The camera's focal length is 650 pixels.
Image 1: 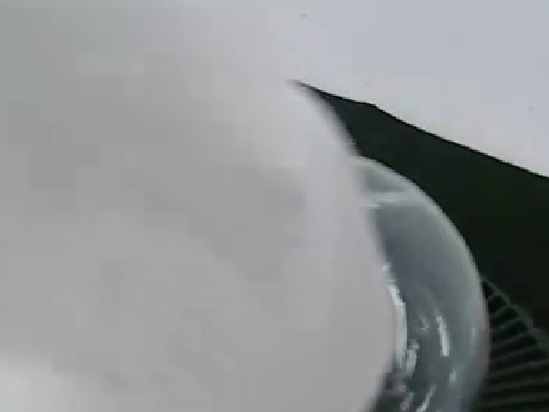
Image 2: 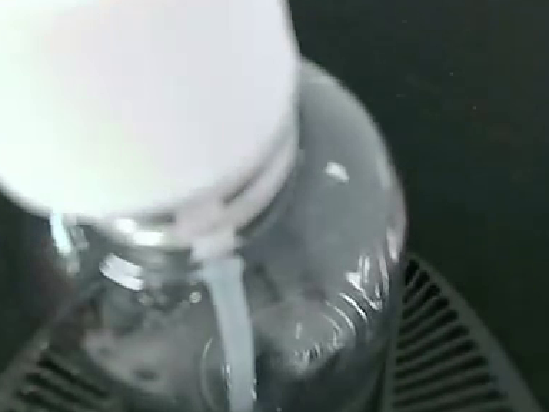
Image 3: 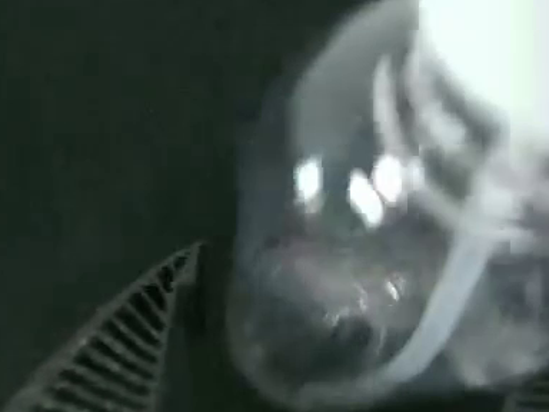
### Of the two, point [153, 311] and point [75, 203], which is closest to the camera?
Point [153, 311]

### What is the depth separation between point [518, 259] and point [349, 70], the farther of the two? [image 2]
2.6 cm

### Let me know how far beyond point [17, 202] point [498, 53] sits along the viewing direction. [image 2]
3.2 cm

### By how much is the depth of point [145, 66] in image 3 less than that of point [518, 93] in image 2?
2.4 cm

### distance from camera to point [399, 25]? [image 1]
33.3 cm

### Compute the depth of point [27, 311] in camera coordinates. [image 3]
14.2 cm

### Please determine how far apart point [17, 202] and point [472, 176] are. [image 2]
11.7 cm

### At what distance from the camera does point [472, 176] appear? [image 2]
17.3 cm

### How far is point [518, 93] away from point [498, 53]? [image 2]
1.5 cm

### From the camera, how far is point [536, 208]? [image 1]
27.4 cm

